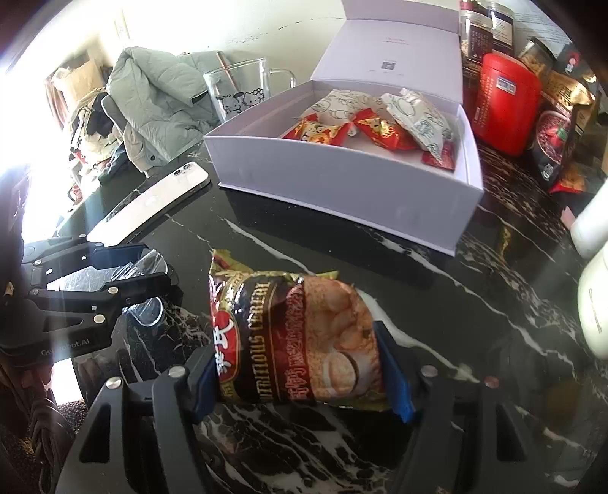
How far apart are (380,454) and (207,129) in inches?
36.30

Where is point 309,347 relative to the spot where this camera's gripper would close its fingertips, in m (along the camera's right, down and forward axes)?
(0.001, -0.006, -0.048)

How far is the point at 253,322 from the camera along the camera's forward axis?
0.080 metres

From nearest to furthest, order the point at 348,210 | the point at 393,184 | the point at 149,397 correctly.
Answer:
the point at 149,397 → the point at 393,184 → the point at 348,210

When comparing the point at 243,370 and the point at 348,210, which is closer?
the point at 243,370

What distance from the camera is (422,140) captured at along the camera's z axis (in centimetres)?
18.5

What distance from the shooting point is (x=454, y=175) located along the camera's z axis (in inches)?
7.33

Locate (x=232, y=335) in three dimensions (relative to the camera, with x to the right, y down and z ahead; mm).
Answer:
(-25, 26, 80)

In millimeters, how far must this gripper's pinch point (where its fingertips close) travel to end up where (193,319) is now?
74

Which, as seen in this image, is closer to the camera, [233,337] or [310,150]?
[233,337]

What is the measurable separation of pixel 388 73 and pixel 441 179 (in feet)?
0.824

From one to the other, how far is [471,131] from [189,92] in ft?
2.556

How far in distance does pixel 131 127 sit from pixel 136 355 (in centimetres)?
78.5

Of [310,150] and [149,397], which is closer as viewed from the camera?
[149,397]

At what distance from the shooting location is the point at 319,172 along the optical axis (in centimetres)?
15.1

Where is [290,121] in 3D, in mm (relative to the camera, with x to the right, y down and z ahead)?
(-15, -189, 272)

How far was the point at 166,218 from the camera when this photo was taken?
0.207 meters

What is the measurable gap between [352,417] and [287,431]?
0.034 meters

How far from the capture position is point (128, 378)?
0.385 ft

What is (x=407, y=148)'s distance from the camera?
8.09 inches

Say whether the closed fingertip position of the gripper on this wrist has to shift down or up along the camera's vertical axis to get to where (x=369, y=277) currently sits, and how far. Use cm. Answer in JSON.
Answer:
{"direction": "up", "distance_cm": 2.7}

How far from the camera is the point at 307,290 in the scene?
0.275 feet

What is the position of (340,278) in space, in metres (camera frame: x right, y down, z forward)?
(0.024, 0.010, 0.146)

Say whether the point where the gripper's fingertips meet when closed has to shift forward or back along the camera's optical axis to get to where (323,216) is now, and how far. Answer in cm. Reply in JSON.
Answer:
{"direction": "forward", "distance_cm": 4.9}

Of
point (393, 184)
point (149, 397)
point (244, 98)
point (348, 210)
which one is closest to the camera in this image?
point (149, 397)

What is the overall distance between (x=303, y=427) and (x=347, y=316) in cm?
6.8

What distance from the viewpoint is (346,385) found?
7.9 centimetres
